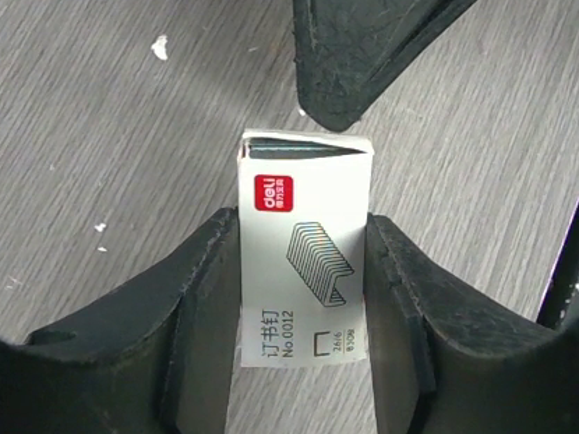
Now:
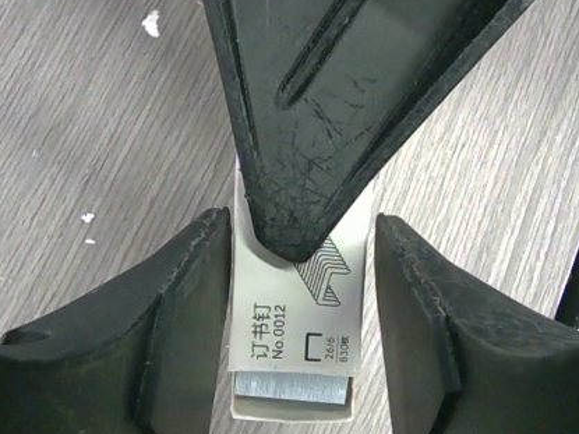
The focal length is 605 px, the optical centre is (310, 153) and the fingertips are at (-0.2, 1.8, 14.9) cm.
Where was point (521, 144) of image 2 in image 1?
[504, 160]
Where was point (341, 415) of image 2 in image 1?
[337, 410]
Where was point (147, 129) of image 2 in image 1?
[155, 145]
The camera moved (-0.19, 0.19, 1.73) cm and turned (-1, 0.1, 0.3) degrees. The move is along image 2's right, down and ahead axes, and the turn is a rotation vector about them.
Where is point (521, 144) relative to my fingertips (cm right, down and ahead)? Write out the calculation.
Match in image 1: (504, 160)
Lens distortion: small
Corrected for the turn = (504, 160) rotated by (1, -0.1, -0.3) degrees = (503, 148)
Shift in x = 503 − 521 = -18 px
Pixels from centre = 503 − 310 = 193 px
Depth = (focal length × move right − pixels from centre × move ahead) / shift = (605 × (-0.19) − 193 × 1.73) / (-18) = (-114.95 − 333.89) / (-18) = -448.84 / (-18) = 24.9 cm
Right of the camera = (x − centre x) × depth / focal length = (521 − 310) × 24.9 / 605 = 8.7 cm
Down from the camera = (y − centre y) × depth / focal length = (144 − 153) × 24.9 / 605 = -0.4 cm
Offset = (right, down, depth) − fingertips = (8.7, -0.4, 24.9) − (-0.2, 1.8, 14.9) = (8.9, -2.2, 10.0) cm
If I closed now, would that point be between the fingertips? no
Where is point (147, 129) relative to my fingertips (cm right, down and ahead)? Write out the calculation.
Match in image 1: (155, 145)
Lens distortion: small
Corrected for the turn = (155, 145) rotated by (1, -0.1, -0.3) degrees = (154, 135)
Shift in x = 154 − 147 = 7 px, too small to triangulate
Estimated depth ≈ 22.0 cm
Right of the camera = (x − centre x) × depth / focal length = (147 − 310) × 22.0 / 605 = -5.9 cm
Down from the camera = (y − centre y) × depth / focal length = (129 − 153) × 22.0 / 605 = -0.9 cm
Offset = (right, down, depth) − fingertips = (-5.9, -0.9, 22.0) − (-0.2, 1.8, 14.9) = (-5.7, -2.7, 7.1) cm
If I closed now, would that point be between the fingertips? no
